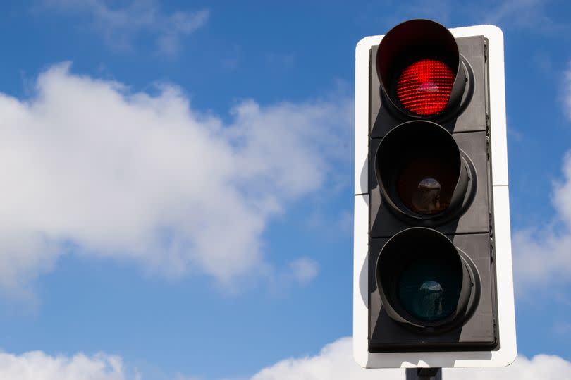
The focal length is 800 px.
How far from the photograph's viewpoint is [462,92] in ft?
12.5

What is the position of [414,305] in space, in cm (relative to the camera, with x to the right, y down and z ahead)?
(58, 52, 355)

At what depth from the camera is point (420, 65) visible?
3965mm

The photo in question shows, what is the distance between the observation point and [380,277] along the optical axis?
343cm

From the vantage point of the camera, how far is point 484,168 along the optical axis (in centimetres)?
368

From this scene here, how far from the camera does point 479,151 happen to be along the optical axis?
147 inches

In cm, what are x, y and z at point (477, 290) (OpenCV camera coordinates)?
(84, 44, 346)

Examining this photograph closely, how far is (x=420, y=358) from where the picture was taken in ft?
11.5

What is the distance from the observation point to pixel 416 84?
3.91 meters

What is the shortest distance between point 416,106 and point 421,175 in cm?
37

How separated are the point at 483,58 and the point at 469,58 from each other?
0.07m

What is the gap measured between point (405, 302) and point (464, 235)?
399 millimetres

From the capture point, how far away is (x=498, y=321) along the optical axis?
3.51m

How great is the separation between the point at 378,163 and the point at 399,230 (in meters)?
0.32

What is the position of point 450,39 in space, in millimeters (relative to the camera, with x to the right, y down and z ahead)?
(796, -727, 3850)

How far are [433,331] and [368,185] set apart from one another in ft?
2.66

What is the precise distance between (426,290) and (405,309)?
13 cm

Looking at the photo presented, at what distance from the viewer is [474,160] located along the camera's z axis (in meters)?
3.71
